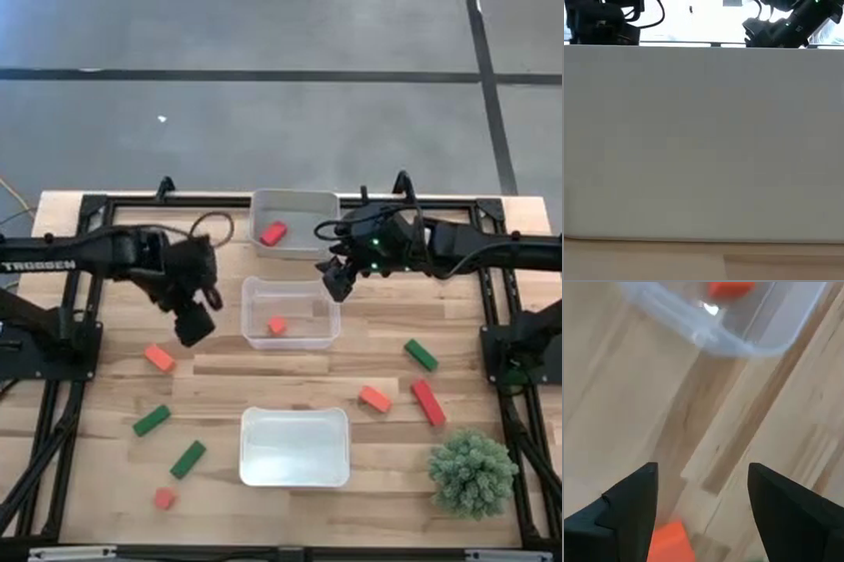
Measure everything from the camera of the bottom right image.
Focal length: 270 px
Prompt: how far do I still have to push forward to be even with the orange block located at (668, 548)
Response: 93 millimeters forward.

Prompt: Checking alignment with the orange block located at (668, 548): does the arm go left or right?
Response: Should be left.

